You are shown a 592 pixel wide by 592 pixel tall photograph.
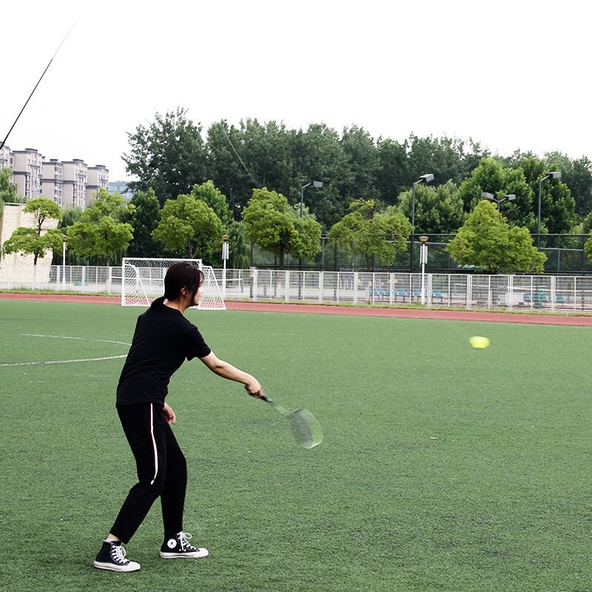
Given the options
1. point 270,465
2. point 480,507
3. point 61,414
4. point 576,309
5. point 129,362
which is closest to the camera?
point 129,362

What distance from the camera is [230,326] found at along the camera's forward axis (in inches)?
1080

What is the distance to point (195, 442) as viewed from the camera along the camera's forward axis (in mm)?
8750

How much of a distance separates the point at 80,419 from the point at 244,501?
3.82 metres

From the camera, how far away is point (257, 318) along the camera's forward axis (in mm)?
32750

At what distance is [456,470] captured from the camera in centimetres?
769

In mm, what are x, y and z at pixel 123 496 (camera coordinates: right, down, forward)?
(-1211, 1415, 6691)

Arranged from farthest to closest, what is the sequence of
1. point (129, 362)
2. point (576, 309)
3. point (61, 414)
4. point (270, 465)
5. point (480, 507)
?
1. point (576, 309)
2. point (61, 414)
3. point (270, 465)
4. point (480, 507)
5. point (129, 362)

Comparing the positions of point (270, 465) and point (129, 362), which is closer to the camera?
point (129, 362)

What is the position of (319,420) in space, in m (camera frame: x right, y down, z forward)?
(0.25, 1.33, 10.10)

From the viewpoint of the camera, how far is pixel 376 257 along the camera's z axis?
2135 inches

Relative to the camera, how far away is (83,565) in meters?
5.11

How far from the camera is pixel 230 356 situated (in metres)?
17.7

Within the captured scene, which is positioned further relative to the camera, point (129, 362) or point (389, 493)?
point (389, 493)

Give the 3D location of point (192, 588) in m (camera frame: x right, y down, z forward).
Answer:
(-0.52, 1.46, 4.75)

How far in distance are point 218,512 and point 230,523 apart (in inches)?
11.9

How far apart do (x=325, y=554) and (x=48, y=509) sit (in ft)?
6.62

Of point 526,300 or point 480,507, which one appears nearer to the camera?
point 480,507

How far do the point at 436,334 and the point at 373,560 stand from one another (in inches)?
791

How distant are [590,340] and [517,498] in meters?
18.1

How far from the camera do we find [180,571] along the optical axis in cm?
505

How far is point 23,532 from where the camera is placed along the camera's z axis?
571cm

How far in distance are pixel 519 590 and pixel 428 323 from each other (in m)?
26.8
